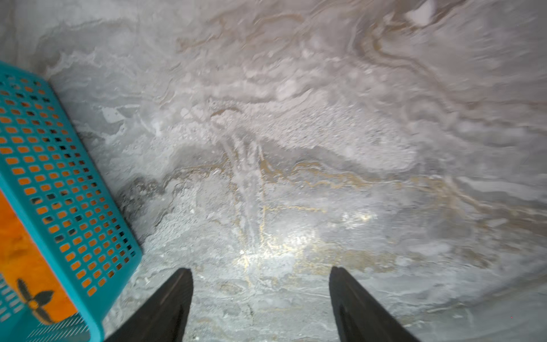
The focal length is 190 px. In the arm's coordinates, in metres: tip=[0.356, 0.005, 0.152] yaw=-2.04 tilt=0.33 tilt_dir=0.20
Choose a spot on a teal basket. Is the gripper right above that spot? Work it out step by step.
Teal basket: at (52, 184)
Going straight down, the gripper lands at: (290, 189)
Offset right in the picture ~ -0.263 m
Offset up in the picture ~ 0.007 m
Picture right, in the arm's axes = (cos(yaw), sin(yaw)) = (cos(-2.04), sin(-2.04)) = (-0.452, -0.892)
Picture up, in the arm's axes = (-sin(yaw), cos(yaw)) = (0.892, -0.452)
Move = offset right * picture right + offset up * picture up = -0.263 * (-0.452, -0.892) + 0.007 * (0.892, -0.452) = (0.125, 0.231) m
Goal = tip + move = (0.356, 0.005) + (0.125, 0.231) = (0.481, 0.236) m
Distance to move = sqrt(0.125**2 + 0.231**2) = 0.263 m
Lined up (within 0.02 m)? 0.263 >= 0.02, so no
